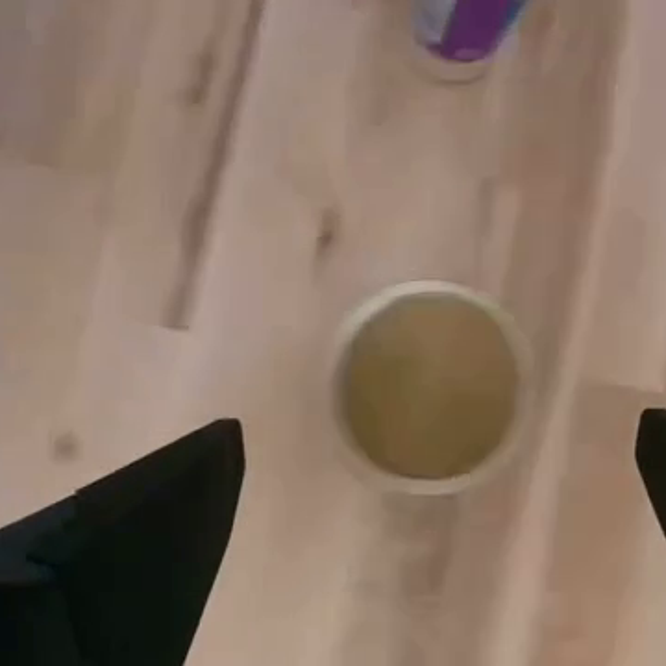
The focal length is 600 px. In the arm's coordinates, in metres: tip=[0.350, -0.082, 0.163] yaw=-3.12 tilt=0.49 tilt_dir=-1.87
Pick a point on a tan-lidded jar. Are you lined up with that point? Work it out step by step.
Tan-lidded jar: pixel (428, 385)
Where the gripper would land: (393, 432)
Error right in the picture ≈ 0.009 m
Error up in the picture ≈ 0.012 m
Picture right, in the arm's axes = (cos(yaw), sin(yaw)) = (cos(-3.12), sin(-3.12)) = (-1.000, -0.022)
Picture up, in the arm's axes = (-sin(yaw), cos(yaw)) = (0.022, -1.000)
Move = error right · picture right + error up · picture up = 0.009 · (-1.000, -0.022) + 0.012 · (0.022, -1.000) = (-0.009, -0.012) m
Goal = tip + move = (0.350, -0.082) + (-0.009, -0.012) = (0.341, -0.094) m
Length of the move = √((-0.009)² + (-0.012)²) = 0.015 m
Lined up (within 0.02 m)? 0.015 < 0.02, so yes
